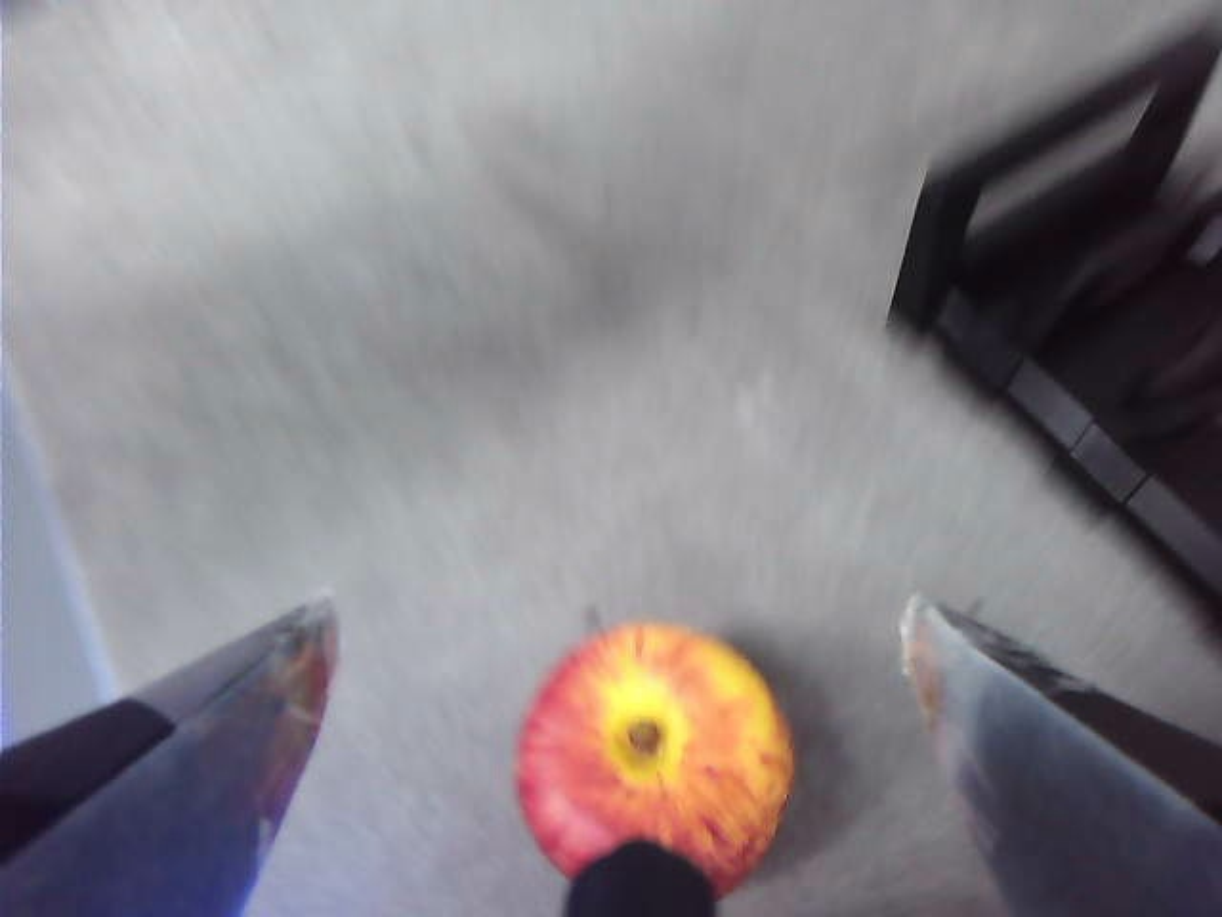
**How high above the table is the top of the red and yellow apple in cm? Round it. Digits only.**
6

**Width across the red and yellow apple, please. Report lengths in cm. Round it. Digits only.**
7

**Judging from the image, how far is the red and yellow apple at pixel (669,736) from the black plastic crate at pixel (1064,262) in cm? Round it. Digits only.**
21

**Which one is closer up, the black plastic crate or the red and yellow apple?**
red and yellow apple

